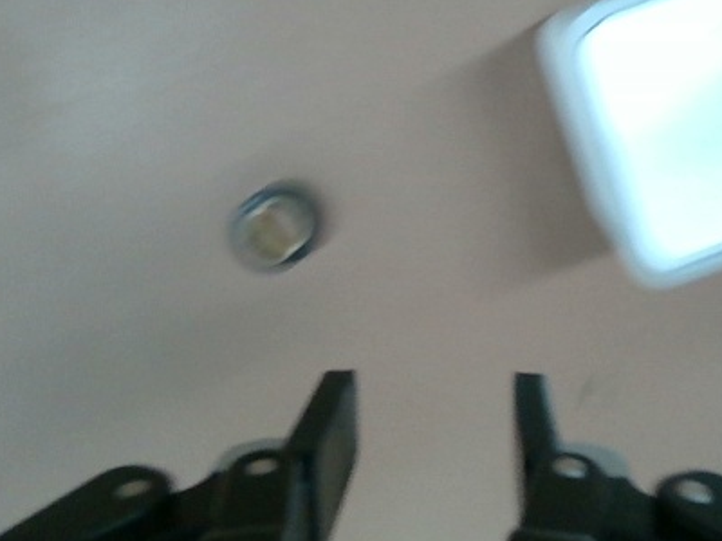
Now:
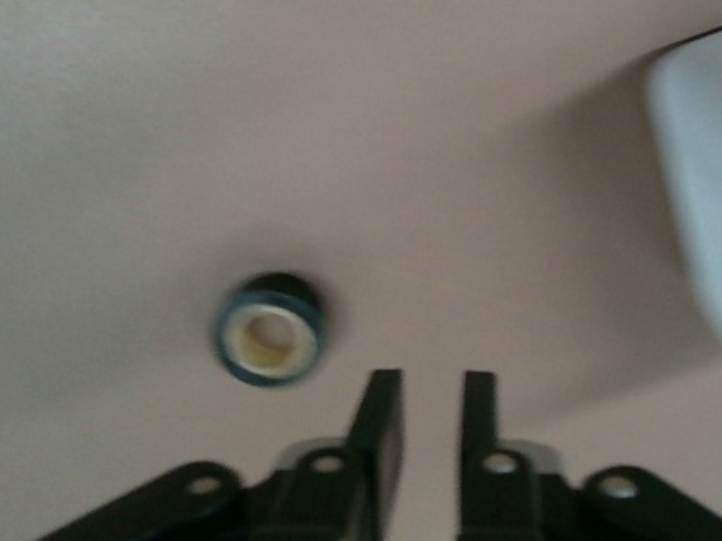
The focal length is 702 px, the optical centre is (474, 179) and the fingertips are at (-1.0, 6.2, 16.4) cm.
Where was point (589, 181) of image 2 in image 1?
[501, 115]
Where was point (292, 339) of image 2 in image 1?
[292, 232]
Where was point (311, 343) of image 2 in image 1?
[308, 235]
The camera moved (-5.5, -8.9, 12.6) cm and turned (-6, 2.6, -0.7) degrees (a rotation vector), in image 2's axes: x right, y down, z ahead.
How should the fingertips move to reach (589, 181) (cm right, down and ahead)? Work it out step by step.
Same point in image 1: (501, 115)
Lens distortion: small
Corrected for the turn = (501, 115) rotated by (6, -2.6, 0.7) degrees = (471, 40)
Parallax in y = 40 - 181 = -141 px
Pixels from centre = 40 - 179 = -139 px
Depth = (focal length × move down - pixels from centre × move ahead) / parallax = (702 × (-8.9) - (-139) × 12.6) / (-141) = (-6247.8 - (-1751.4)) / (-141) = -4496.4 / (-141) = 31.9 cm
Right of the camera = (x - centre x) × depth / focal length = (589 - 474) × 31.9 / 702 = 5.2 cm
Down from the camera = (y - centre y) × depth / focal length = (181 - 179) × 31.9 / 702 = 0.1 cm
Offset = (right, down, depth) - fingertips = (5.2, 0.1, 31.9) - (-1.0, 6.2, 16.4) = (6.2, -6.1, 15.5) cm
Would closing now pinch that exact spot? no
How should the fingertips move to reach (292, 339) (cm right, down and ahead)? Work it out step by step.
Same point in image 1: (292, 232)
Lens distortion: small
Corrected for the turn = (292, 232) rotated by (6, -2.6, 0.7) degrees = (258, 156)
Parallax in y = 156 - 339 = -183 px
Pixels from centre = 156 - 179 = -23 px
Depth = (focal length × move down - pixels from centre × move ahead) / parallax = (702 × (-8.9) - (-23) × 12.6) / (-183) = (-6247.8 - (-289.8)) / (-183) = -5958 / (-183) = 32.6 cm
Right of the camera = (x - centre x) × depth / focal length = (292 - 474) × 32.6 / 702 = -8.5 cm
Down from the camera = (y - centre y) × depth / focal length = (339 - 179) × 32.6 / 702 = 7.4 cm
Offset = (right, down, depth) - fingertips = (-8.5, 7.4, 32.6) - (-1.0, 6.2, 16.4) = (-7.5, 1.2, 16.2) cm
Would closing now pinch that exact spot? no
